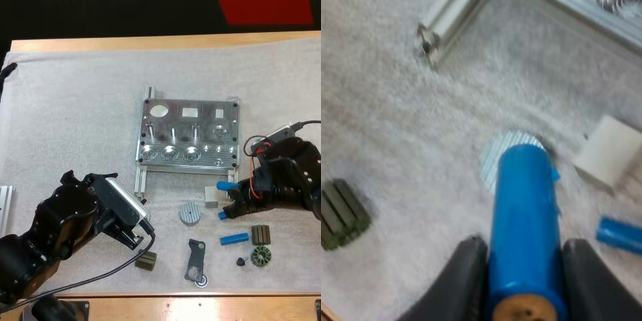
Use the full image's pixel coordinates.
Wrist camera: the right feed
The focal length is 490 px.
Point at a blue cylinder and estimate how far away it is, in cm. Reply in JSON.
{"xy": [522, 232], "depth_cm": 10.6}
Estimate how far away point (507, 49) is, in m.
0.390
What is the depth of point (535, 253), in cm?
9.9
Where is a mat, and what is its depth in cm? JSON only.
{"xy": [394, 111], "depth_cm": 40.8}
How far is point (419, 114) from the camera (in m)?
0.401
